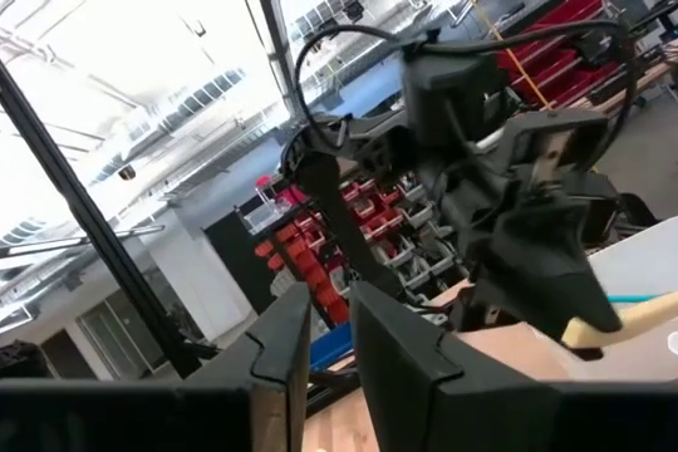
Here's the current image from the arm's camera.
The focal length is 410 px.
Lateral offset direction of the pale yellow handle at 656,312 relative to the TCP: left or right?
right

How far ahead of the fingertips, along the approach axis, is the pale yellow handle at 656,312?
3.8 in

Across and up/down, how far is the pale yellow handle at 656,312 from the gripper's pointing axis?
right by 7.5 in; down by 2.5 in

